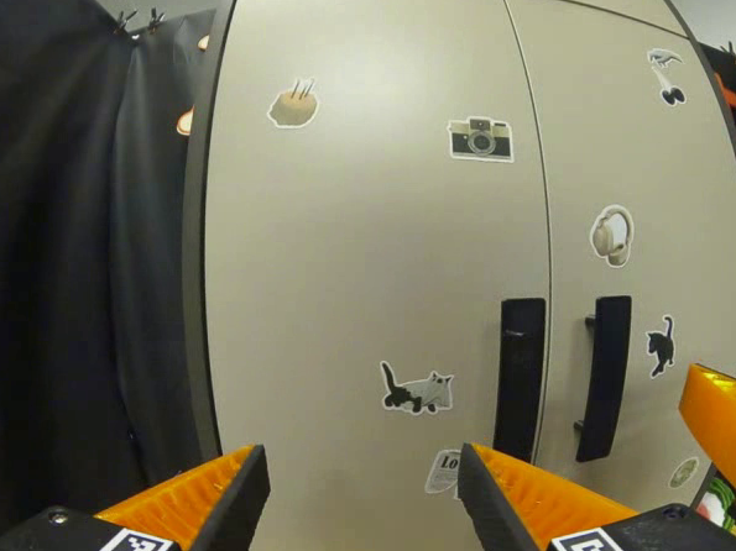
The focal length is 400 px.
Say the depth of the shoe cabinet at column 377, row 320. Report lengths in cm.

26.2 centimeters

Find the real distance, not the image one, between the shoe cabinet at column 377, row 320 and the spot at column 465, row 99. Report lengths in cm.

19.7 centimeters

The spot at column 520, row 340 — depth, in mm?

230 millimeters

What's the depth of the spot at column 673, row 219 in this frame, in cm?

26.5 centimeters

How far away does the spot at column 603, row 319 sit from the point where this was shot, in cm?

22.1 centimeters

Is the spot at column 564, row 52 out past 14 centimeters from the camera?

yes

